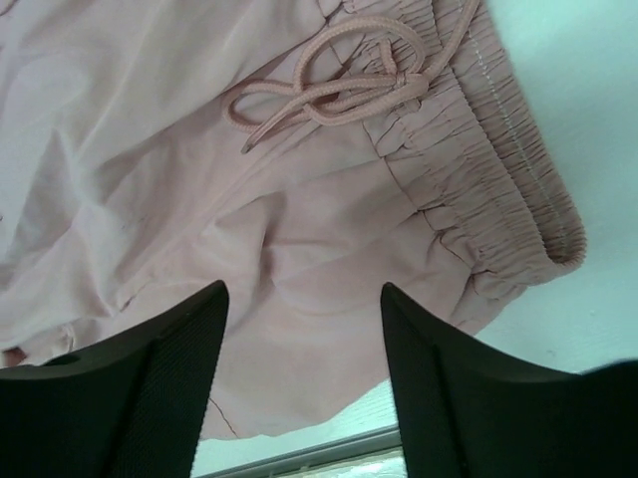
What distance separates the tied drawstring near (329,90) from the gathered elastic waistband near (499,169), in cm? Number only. 8.7
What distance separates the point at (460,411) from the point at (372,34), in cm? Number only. 15.6
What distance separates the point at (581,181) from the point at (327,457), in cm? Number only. 34.7
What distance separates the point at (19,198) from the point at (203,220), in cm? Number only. 13.2
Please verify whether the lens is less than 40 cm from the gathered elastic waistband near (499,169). yes
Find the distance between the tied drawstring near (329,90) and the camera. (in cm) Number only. 17.6
